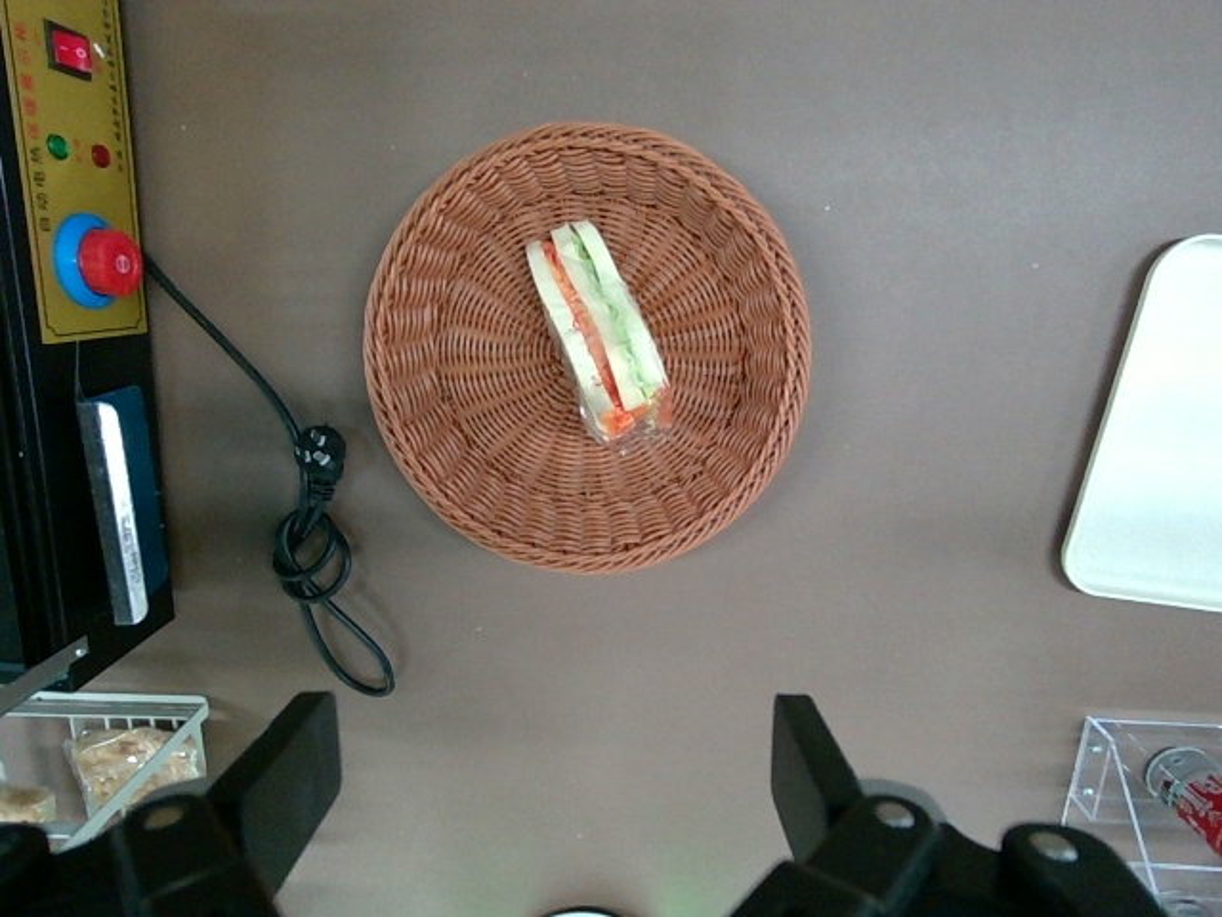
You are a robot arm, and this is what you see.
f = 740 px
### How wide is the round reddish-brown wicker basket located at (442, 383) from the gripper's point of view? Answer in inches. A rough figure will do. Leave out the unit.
11

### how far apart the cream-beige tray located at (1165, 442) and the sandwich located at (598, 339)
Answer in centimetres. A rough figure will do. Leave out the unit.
42

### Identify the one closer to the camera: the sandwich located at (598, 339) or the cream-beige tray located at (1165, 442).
sandwich

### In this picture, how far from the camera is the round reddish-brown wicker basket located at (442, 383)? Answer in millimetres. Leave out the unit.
536

